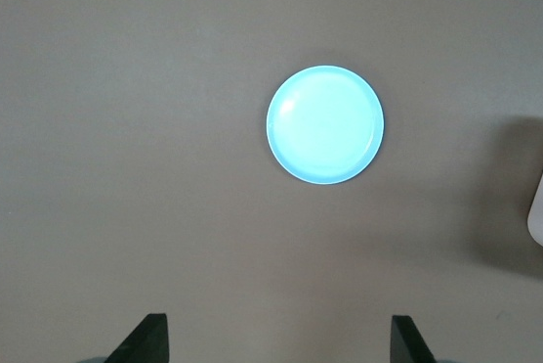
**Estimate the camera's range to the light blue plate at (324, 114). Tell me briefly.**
60.4 centimetres, roughly.

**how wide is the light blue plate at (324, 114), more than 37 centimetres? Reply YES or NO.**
NO

